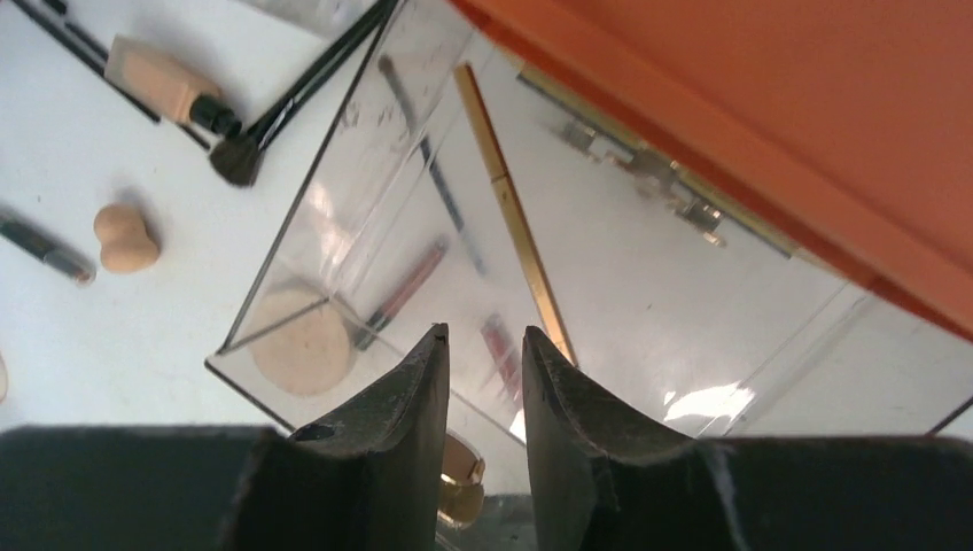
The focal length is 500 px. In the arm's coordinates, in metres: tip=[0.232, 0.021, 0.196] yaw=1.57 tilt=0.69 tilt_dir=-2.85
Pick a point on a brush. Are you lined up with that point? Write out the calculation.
Brush: at (234, 157)
Spot straight below the gripper: (554, 236)
Offset right in the picture ≈ -0.230 m
Offset up in the picture ≈ 0.052 m
Picture right, in the arm's axes = (cos(yaw), sin(yaw)) = (cos(1.57), sin(1.57)) = (0.001, 1.000)
Picture up, in the arm's axes = (-sin(yaw), cos(yaw)) = (-1.000, 0.001)
Move = offset right × picture right + offset up × picture up = -0.230 × (0.001, 1.000) + 0.052 × (-1.000, 0.001) = (-0.052, -0.230) m
New position = tip + move = (0.232, 0.021) + (-0.052, -0.230) = (0.180, -0.209) m
Distance to move = √((-0.052)² + (-0.230)²) = 0.236 m
Lined up (within 0.02 m)? 0.236 ≥ 0.02, so no
